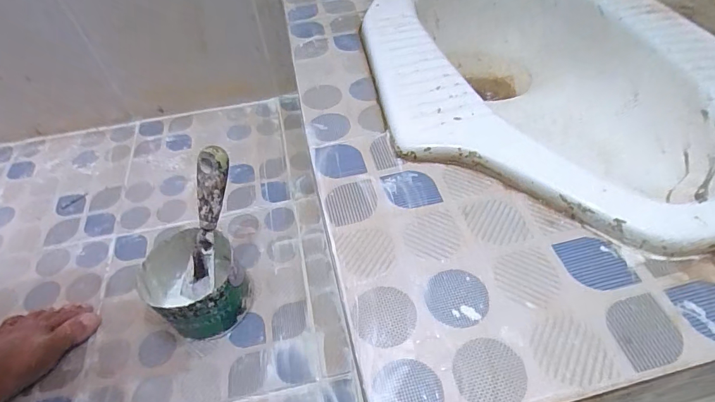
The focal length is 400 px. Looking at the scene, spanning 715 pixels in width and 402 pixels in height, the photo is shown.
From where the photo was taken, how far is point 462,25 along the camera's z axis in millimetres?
575

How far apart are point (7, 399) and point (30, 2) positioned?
53.3 cm

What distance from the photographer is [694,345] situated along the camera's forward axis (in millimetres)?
235

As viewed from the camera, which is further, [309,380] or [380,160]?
[309,380]

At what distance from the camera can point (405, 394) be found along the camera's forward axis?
228 mm

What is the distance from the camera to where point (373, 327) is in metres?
0.253

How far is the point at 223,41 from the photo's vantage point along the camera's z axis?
2.376 feet

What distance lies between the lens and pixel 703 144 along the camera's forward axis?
1.113ft

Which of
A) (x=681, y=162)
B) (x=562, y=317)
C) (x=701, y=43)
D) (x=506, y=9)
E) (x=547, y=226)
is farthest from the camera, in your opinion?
(x=506, y=9)

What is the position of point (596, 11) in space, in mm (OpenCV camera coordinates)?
(290, -231, 481)

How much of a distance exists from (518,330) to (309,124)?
0.257 m

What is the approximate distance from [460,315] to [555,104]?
1.150 ft

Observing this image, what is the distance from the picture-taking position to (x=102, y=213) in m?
0.595

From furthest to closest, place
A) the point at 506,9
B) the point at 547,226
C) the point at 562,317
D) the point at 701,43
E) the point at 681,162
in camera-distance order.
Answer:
the point at 506,9, the point at 701,43, the point at 681,162, the point at 547,226, the point at 562,317

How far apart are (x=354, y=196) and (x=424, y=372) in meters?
0.146

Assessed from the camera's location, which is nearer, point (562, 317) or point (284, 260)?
point (562, 317)

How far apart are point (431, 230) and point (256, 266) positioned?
29.2 cm

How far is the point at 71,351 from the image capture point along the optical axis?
1.481 feet

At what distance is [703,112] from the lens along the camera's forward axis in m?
0.353

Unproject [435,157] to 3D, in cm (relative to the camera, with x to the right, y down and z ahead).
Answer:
(6.7, -3.7, 34.1)

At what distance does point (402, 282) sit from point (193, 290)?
0.305 metres

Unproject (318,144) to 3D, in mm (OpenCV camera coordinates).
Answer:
(-37, -53, 372)

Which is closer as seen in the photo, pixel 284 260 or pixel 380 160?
pixel 380 160
